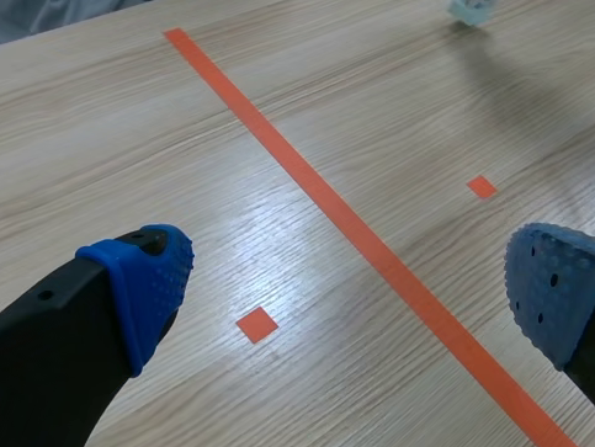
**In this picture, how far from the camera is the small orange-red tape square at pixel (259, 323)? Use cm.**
31.4

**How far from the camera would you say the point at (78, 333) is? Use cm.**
8.2

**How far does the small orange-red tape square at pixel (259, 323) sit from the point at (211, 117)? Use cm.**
19.8

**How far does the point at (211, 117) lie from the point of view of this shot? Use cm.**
42.4

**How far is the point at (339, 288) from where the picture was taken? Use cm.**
33.0

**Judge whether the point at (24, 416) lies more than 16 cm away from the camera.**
no

